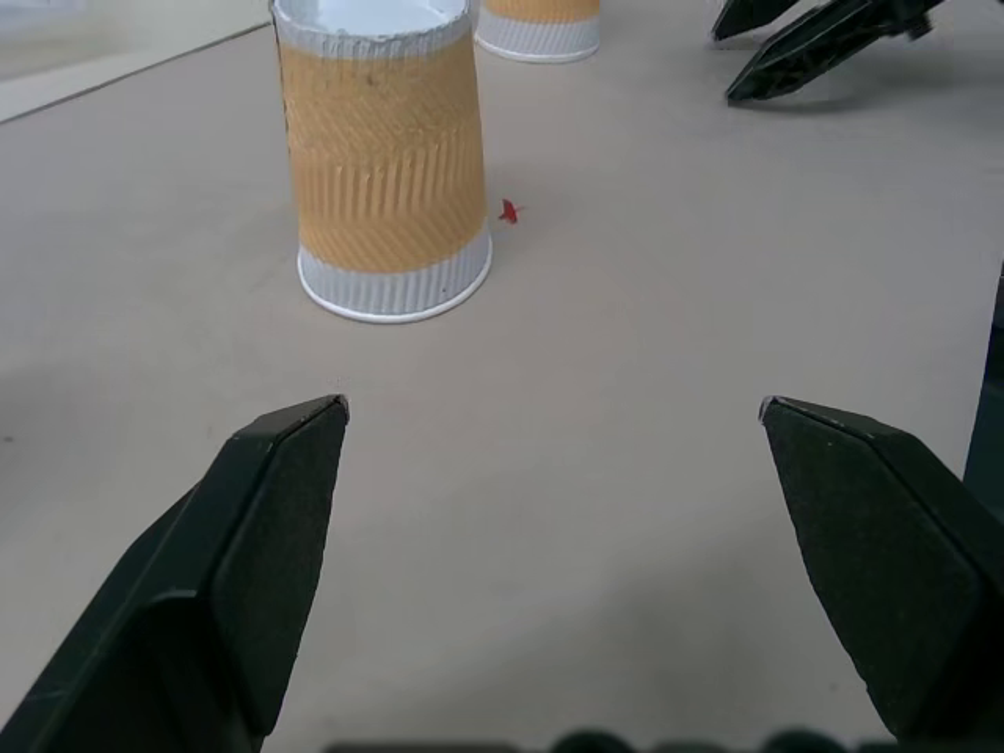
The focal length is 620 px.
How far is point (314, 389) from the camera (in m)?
0.19
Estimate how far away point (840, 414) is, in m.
0.09
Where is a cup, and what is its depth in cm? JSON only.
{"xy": [378, 71], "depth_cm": 15.3}
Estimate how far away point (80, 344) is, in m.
0.19
